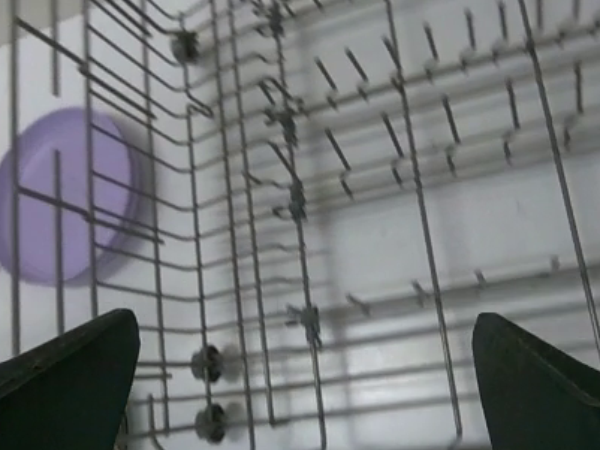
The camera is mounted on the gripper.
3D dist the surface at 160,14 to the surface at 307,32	19.0cm
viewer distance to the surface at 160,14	67.3cm
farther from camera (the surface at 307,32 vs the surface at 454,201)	the surface at 307,32
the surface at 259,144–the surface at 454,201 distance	19.9cm
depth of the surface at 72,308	63.2cm
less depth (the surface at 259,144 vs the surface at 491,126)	the surface at 491,126
